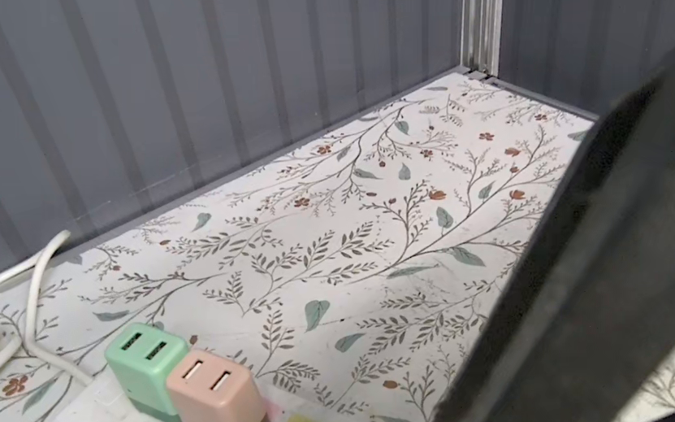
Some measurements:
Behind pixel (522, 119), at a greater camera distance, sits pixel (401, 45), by 11.2 cm.
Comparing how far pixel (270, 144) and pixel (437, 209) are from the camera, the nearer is pixel (437, 209).
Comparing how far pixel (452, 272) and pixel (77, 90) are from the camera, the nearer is pixel (452, 272).
